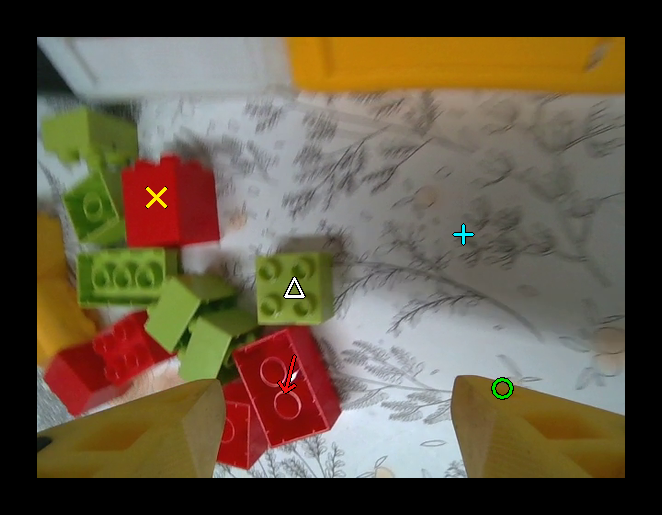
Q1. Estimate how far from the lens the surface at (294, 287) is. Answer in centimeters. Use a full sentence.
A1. The camera sees the surface at (294, 287) at a depth of 16.0 centimeters.

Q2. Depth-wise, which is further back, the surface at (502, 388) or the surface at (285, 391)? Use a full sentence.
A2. Comparing how far the surface at (502, 388) and the surface at (285, 391) are from the camera, the farther is the surface at (285, 391).

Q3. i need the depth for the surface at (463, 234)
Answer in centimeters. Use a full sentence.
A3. The distance between the lens and the surface at (463, 234) is 15.7 centimeters.

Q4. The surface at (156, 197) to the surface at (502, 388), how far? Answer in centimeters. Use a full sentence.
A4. A string stretched from the surface at (156, 197) to the surface at (502, 388) would measure 16.0 centimeters.

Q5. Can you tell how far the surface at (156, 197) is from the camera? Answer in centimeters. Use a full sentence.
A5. The surface at (156, 197) has a depth from the camera of 16.7 centimeters.

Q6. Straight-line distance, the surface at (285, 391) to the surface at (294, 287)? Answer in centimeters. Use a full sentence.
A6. The direct distance between the surface at (285, 391) and the surface at (294, 287) works out to 4.7 centimeters.

